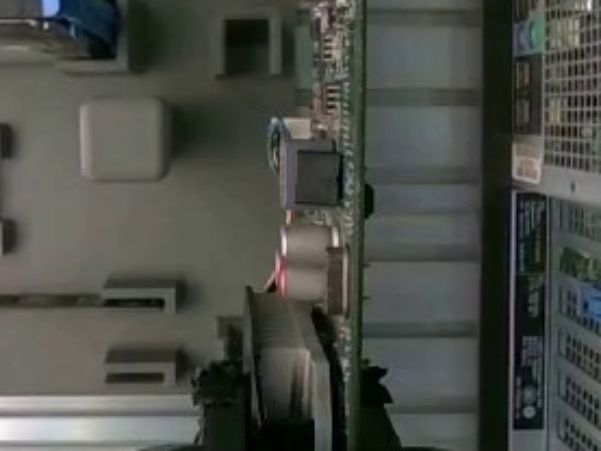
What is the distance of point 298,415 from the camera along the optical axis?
5.26 inches

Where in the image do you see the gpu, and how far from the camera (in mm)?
(315,274), 152 mm

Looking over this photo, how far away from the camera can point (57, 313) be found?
405mm

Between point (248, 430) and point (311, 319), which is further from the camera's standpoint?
point (311, 319)

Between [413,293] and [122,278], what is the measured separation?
5.83 inches

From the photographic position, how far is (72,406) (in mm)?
443

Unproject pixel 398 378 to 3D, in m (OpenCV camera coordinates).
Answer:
(0.050, 0.078, 0.452)

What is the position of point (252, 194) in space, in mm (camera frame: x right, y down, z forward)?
(-24, -16, 430)

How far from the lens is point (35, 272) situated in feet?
1.394

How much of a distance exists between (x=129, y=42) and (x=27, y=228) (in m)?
0.112

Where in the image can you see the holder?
(183, 185)

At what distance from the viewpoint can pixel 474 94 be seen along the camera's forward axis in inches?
17.08

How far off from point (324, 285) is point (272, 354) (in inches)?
0.70

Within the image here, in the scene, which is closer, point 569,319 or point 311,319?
point 311,319

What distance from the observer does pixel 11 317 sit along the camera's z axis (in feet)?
1.394

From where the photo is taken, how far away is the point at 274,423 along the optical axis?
0.431 feet

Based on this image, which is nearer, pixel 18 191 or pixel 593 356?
pixel 593 356

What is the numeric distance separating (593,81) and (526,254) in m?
0.122

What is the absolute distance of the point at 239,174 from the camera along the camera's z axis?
1.405ft
